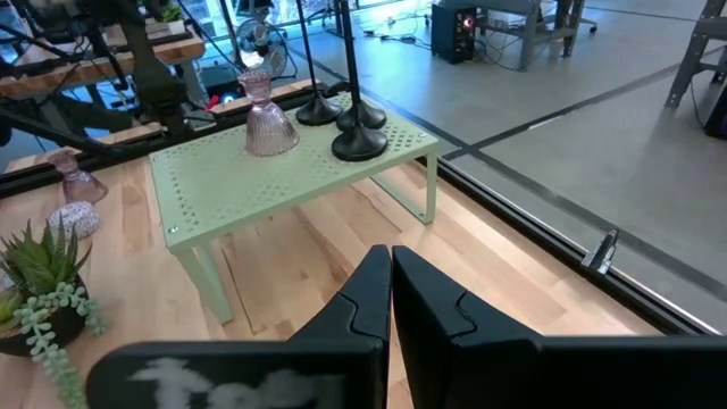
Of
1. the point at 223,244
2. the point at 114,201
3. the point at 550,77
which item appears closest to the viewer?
the point at 223,244

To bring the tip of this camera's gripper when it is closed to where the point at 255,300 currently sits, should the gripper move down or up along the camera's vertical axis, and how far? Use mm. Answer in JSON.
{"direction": "down", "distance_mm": 101}

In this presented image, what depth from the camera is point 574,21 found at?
316.0 cm

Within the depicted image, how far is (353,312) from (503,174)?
2.112 meters

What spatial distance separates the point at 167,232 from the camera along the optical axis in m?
0.360

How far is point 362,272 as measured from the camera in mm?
85

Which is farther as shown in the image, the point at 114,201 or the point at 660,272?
the point at 660,272

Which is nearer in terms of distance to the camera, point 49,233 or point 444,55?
point 49,233

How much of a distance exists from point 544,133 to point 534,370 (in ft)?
8.536

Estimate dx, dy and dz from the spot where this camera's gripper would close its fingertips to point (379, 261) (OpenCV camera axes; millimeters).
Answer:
(-6, -4, -19)

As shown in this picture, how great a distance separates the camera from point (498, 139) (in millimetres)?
2320

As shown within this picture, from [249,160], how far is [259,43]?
3.397m

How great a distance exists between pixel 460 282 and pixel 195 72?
72.51 inches

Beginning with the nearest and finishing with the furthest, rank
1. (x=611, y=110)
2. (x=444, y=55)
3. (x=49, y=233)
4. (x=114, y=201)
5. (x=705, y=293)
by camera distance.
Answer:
(x=49, y=233) → (x=114, y=201) → (x=705, y=293) → (x=611, y=110) → (x=444, y=55)

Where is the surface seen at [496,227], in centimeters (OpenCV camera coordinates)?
(18.9, 3.3, 51.2)

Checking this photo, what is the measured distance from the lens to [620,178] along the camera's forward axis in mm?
1910

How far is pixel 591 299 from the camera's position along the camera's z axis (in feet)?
1.331

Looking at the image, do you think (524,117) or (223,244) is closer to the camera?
(223,244)

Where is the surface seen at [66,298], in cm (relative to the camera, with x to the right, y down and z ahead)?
(-32.2, 10.3, 39.8)

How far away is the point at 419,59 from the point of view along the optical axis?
141.23 inches

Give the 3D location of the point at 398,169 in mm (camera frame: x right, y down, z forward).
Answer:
(66, -61, 656)

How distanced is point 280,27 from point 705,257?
359.0 centimetres

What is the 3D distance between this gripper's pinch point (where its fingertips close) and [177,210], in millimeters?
346

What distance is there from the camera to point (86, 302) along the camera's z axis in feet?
1.358

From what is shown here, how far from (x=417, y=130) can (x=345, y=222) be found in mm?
177

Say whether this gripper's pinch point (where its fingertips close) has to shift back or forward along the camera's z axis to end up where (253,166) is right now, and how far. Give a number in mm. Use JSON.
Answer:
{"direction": "forward", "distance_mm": 335}

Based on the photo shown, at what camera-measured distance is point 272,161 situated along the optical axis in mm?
450
